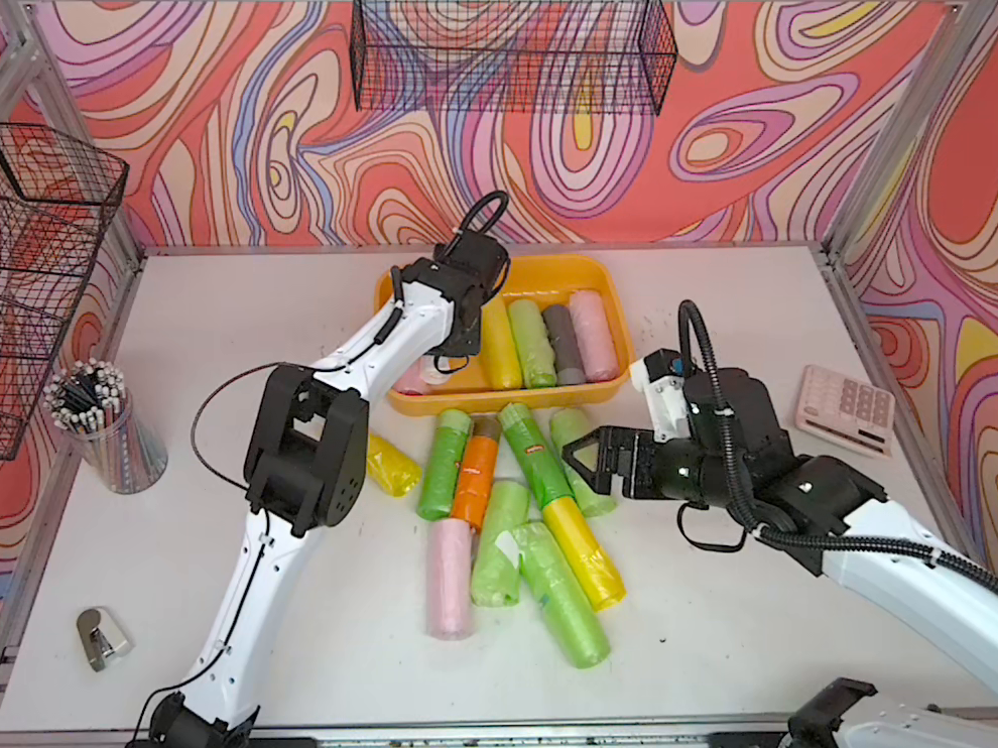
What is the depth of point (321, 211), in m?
1.200
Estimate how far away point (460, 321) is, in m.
0.793
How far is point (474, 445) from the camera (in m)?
0.946
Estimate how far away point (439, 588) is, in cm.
83.1
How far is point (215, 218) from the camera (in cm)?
121.3
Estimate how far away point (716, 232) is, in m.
1.253
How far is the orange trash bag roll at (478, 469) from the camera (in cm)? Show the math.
Opposite edges: (465, 523), (490, 415)
True size ≈ 14.5 cm
Size in the image = sqrt((490 - 465)^2 + (523 - 415)^2) = 111 px
Focal length ≈ 740 px
Distance from the camera = focal length * true size / size in the image = 740 * 14.5 / 111 = 96.7 cm
